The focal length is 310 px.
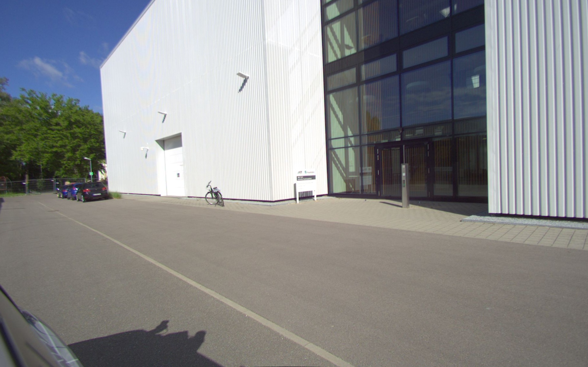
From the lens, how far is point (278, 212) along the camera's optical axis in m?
11.0

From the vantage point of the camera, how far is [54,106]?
50.8 metres

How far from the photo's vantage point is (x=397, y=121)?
13407 millimetres

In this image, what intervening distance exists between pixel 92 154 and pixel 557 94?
58284 mm

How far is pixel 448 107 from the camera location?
11.7 metres

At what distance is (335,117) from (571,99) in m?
11.1

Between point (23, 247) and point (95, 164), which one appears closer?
point (23, 247)

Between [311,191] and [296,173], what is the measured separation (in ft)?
7.19

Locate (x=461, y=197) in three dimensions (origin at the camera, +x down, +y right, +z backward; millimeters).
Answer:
(542, 6504, -11558)

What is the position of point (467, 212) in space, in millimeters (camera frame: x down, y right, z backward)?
(838, 5077, -8718)

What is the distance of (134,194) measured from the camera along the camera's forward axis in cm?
2860

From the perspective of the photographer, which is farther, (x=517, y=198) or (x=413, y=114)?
(x=413, y=114)

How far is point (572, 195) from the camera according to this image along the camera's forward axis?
256 inches

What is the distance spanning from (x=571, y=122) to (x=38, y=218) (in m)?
19.0

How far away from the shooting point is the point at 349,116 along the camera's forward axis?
58.7 feet

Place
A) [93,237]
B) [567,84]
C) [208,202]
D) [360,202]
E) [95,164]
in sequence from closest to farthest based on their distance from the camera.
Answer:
[567,84]
[93,237]
[360,202]
[208,202]
[95,164]

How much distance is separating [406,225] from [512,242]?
2302mm

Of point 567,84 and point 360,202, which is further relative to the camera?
point 360,202

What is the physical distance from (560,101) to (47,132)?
57795mm

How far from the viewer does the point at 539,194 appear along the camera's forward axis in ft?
22.6

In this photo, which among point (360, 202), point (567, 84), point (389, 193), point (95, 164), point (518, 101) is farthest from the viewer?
point (95, 164)

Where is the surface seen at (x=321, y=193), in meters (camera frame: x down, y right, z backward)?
(0.57, 1.69, -16.04)

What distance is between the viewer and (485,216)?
24.7 ft
